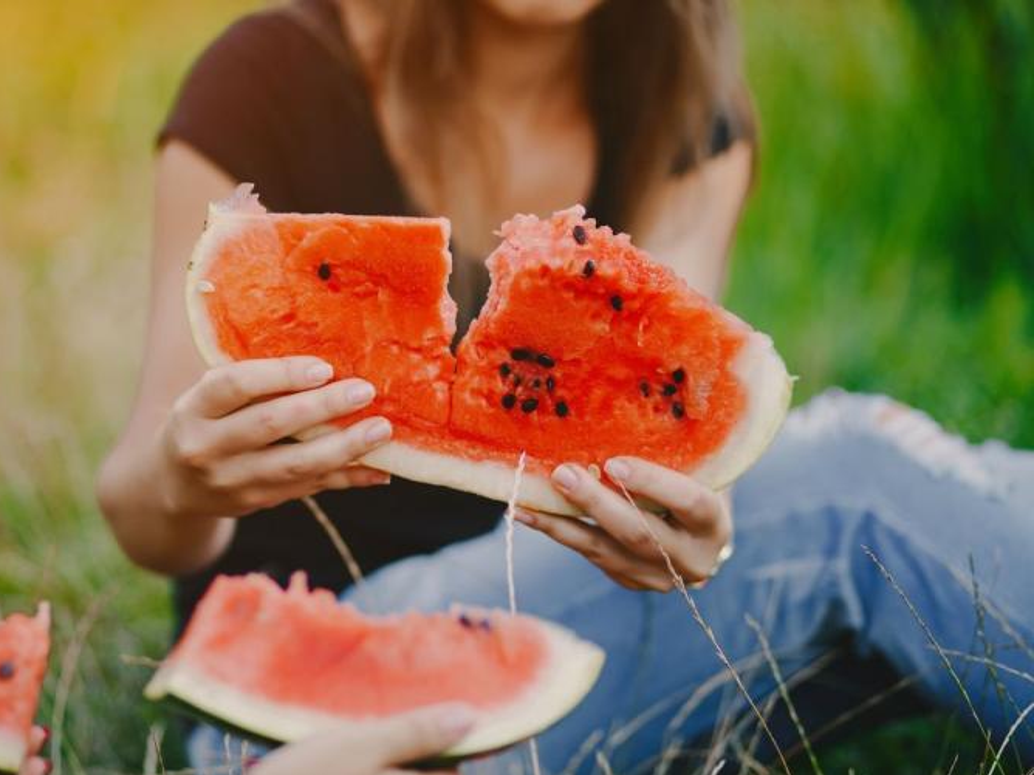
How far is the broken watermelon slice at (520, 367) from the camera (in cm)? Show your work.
Edges: (186, 273), (786, 413)
Actual span: about 26.0 cm
Apparent span = sqrt((786 - 186)^2 + (413 - 273)^2) = 616 px
Focal length: about 2260 px
Distance = focal length * actual span / apparent span = 2260 * 26.0 / 616 = 95.4 cm
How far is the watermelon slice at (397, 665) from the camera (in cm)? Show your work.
Edges: (180, 639), (571, 711)
Actual span: about 16.3 cm
Apparent span = sqrt((571 - 180)^2 + (711 - 639)^2) = 398 px
Distance = focal length * actual span / apparent span = 2260 * 16.3 / 398 = 92.6 cm
